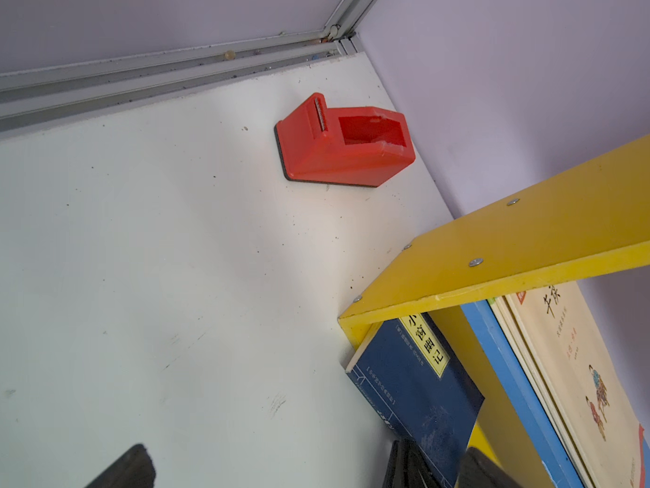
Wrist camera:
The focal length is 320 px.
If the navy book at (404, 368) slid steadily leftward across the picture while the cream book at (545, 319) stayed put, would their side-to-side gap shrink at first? No
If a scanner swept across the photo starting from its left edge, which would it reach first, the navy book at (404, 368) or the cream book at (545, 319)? The navy book
